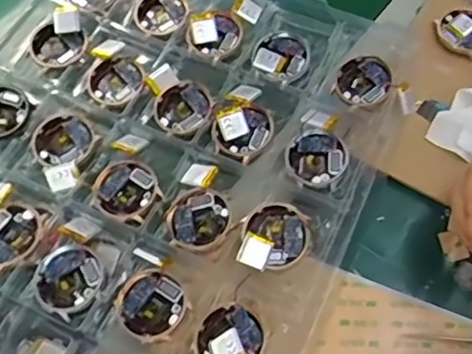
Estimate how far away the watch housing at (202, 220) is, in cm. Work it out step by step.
Edge pixels: (165, 220), (231, 220)
Real span ~ 4.5 cm
Span in the image = 231 - 165 = 66 px
Focal length ~ 590 px
Depth = focal length * real span / span in the image = 590 * 4.5 / 66 = 40.2 cm
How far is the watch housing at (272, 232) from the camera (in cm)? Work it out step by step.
Edge pixels: (240, 237), (311, 237)
Real span ~ 4.7 cm
Span in the image = 311 - 240 = 71 px
Depth = focal length * real span / span in the image = 590 * 4.7 / 71 = 39.1 cm
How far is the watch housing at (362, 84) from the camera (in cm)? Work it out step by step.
Edge pixels: (334, 83), (392, 83)
Real span ~ 4.3 cm
Span in the image = 392 - 334 = 58 px
Depth = focal length * real span / span in the image = 590 * 4.3 / 58 = 43.7 cm
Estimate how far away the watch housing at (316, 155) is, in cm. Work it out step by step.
Edge pixels: (290, 142), (339, 180)
Real span ~ 4.5 cm
Span in the image = sqrt((339 - 290)**2 + (180 - 142)**2) = 62 px
Depth = focal length * real span / span in the image = 590 * 4.5 / 62 = 42.8 cm
